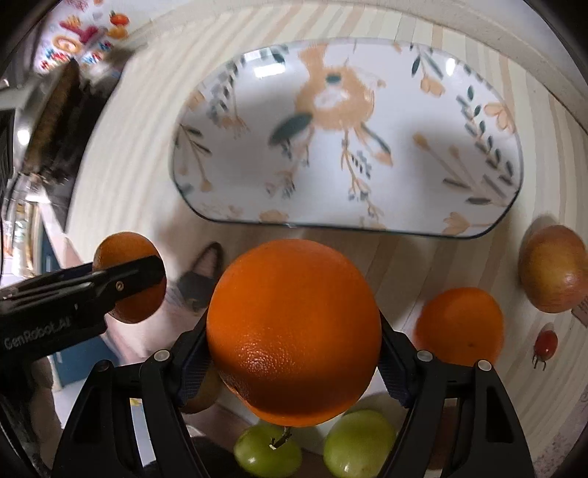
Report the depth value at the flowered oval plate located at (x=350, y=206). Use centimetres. Depth: 13.7 centimetres.
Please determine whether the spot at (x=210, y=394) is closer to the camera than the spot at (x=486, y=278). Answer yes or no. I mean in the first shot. No.
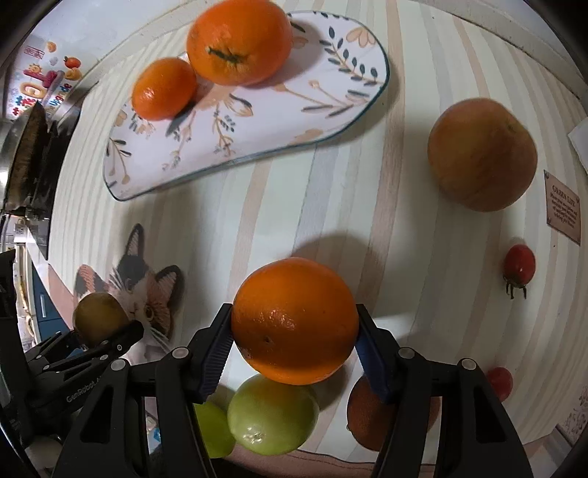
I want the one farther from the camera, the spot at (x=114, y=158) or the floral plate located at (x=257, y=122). The spot at (x=114, y=158) is the farther one.
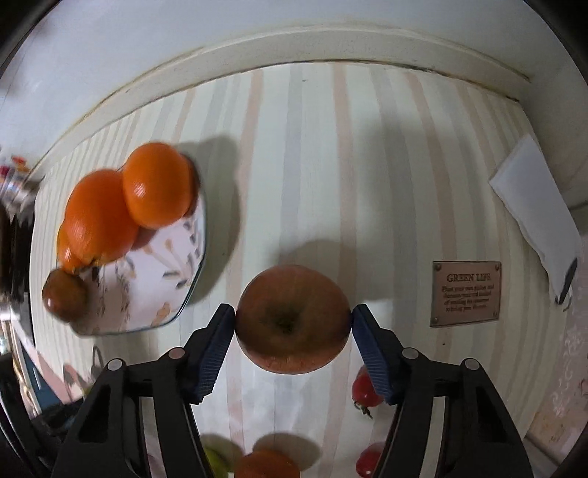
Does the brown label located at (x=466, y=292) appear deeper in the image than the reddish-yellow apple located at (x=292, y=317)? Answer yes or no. Yes.
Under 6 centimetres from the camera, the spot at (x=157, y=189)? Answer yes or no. No.
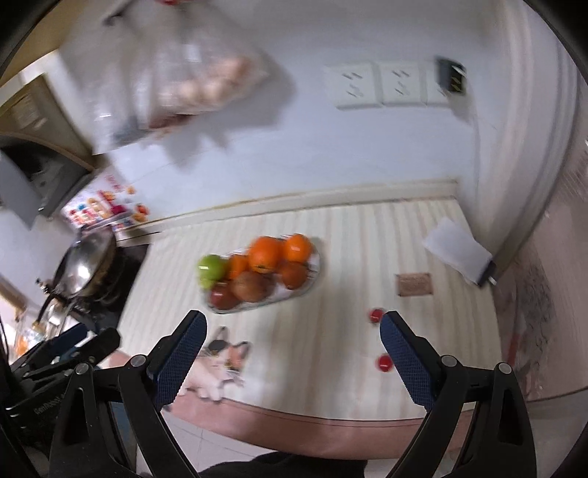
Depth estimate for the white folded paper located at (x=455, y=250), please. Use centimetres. Estimated at 38.5 centimetres.
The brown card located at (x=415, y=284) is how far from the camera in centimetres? Maybe 39.1 centimetres.
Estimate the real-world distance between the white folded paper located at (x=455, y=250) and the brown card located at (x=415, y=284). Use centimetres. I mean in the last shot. About 12.2 centimetres apart.
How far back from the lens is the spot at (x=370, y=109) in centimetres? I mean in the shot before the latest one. That's 16.2 centimetres.
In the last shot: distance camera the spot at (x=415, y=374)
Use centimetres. 7.0 centimetres, roughly.
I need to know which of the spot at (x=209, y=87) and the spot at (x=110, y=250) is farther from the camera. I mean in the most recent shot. The spot at (x=110, y=250) is further.
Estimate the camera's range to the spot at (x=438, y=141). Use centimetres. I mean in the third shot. That's 14.9 centimetres.
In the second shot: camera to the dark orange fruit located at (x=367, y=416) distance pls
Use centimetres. Roughly 8.5 centimetres.
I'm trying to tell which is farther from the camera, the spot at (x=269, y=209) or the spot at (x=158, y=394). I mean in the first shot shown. I'd go with the spot at (x=269, y=209).
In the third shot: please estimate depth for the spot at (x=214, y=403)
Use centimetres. Somewhere near 15.6 centimetres.
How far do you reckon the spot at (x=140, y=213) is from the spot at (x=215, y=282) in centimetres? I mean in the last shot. It comes to 52.6 centimetres.
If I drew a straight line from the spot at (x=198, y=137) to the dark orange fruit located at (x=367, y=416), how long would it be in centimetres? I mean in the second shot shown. 21.8 centimetres
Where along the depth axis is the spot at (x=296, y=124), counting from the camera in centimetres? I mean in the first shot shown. The camera is 15.4 centimetres from the spot at (x=296, y=124).
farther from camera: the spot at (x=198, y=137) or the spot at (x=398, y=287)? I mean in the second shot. the spot at (x=198, y=137)
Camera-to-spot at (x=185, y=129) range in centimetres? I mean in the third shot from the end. The depth is 16.2 centimetres.
